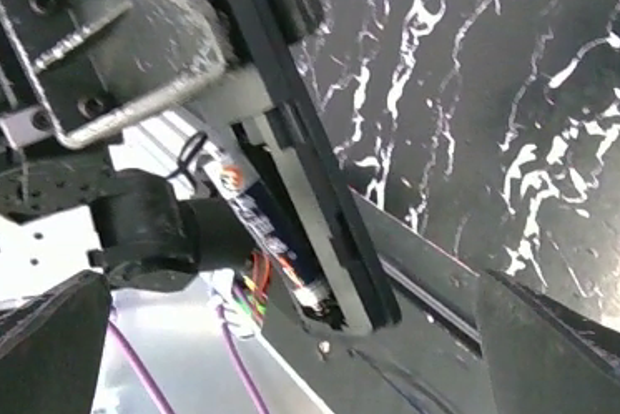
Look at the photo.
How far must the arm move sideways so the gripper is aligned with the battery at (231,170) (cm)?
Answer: 1.4 cm left.
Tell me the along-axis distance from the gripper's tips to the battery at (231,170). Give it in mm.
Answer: 20 mm.
